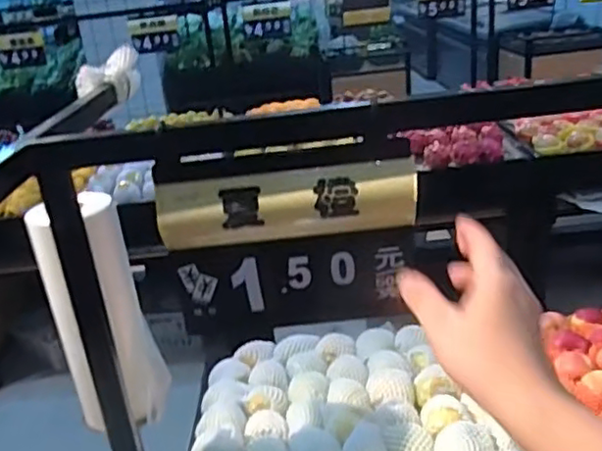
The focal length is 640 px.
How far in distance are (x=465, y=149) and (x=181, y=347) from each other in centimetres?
148.2

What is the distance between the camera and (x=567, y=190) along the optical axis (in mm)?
2648

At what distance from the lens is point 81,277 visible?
560 millimetres

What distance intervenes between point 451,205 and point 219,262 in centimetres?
219.0

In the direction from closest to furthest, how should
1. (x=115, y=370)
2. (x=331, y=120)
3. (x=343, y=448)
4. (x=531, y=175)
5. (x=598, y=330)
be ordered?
(x=331, y=120)
(x=115, y=370)
(x=343, y=448)
(x=598, y=330)
(x=531, y=175)

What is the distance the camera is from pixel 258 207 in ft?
1.723

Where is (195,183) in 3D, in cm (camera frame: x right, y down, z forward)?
(-8.8, -3.5, 53.1)

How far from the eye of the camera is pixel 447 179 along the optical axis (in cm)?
256.3

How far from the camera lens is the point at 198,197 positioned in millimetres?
532

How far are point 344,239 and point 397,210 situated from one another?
0.054 meters

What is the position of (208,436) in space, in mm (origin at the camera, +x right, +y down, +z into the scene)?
(-154, 352, 1048)

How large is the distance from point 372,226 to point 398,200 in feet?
0.104

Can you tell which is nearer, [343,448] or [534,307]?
[534,307]

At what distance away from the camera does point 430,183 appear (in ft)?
8.483

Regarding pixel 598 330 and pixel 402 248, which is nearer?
pixel 402 248

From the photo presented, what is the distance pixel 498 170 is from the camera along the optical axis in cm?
254.7

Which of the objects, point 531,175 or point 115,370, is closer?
point 115,370

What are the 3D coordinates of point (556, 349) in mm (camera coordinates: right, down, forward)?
(503, 245, 1258)

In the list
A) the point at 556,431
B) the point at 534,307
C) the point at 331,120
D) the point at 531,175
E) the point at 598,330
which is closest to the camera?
the point at 556,431

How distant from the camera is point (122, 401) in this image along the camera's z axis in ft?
1.998

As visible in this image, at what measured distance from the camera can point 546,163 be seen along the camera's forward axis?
8.391 feet

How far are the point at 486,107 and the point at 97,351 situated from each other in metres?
0.405

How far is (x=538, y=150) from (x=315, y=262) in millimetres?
2261
